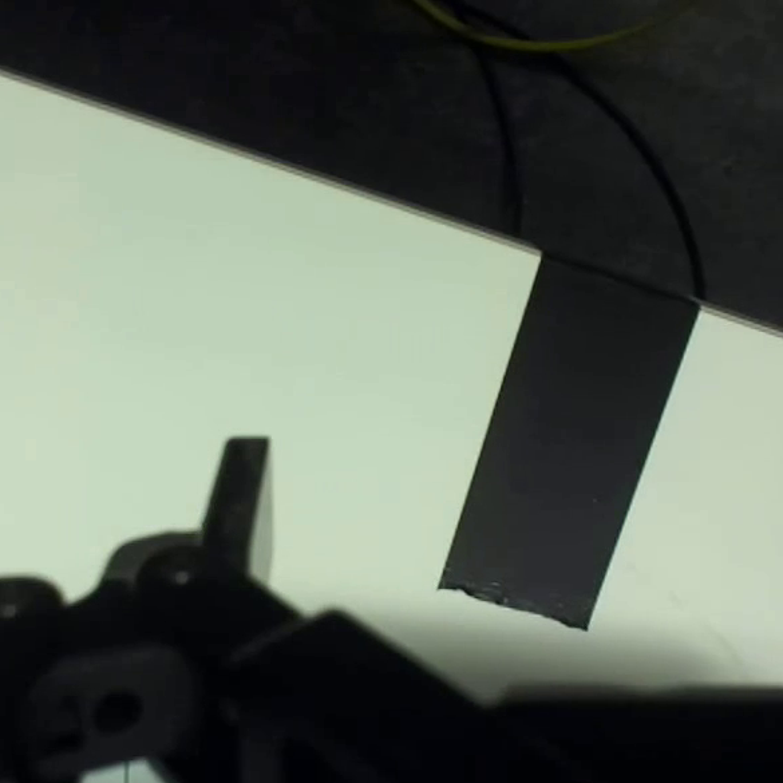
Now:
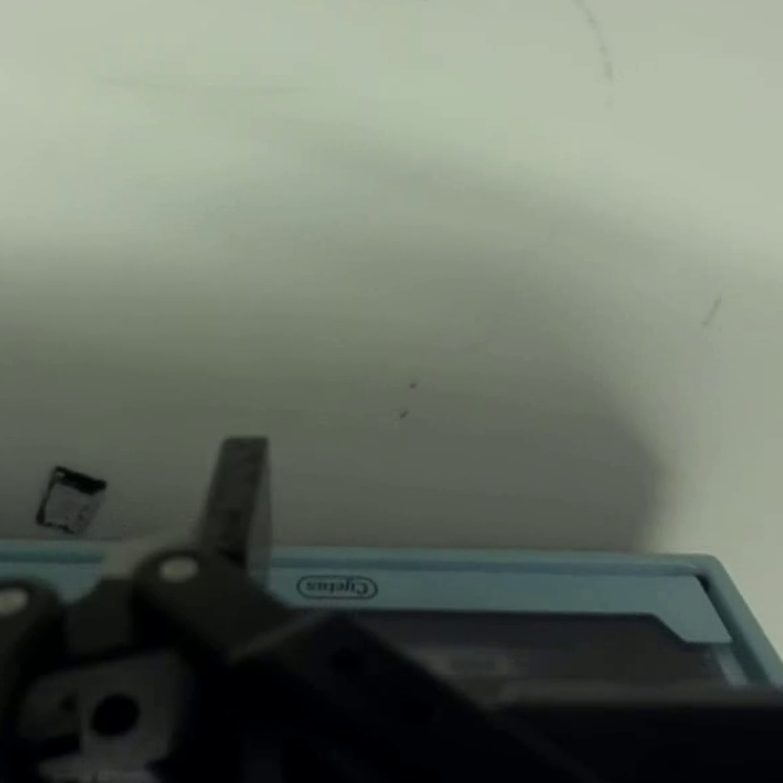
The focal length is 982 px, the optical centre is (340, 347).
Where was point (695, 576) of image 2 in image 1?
out of view
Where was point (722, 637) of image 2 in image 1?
out of view
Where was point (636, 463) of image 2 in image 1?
out of view
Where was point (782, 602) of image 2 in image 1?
out of view
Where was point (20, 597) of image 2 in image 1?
on the gripper
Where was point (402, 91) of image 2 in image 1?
hidden
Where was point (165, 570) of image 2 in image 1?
on the gripper
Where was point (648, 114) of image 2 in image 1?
out of view
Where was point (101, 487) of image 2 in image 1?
out of view
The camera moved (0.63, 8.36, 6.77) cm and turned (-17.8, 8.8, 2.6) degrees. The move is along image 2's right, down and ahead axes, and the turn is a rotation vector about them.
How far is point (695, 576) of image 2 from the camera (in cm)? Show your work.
In image 1: out of view, so can't triangulate
Depth by eye ≈ 32.4 cm
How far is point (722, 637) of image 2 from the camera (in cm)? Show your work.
In image 1: out of view, so can't triangulate
Depth by eye ≈ 30.0 cm
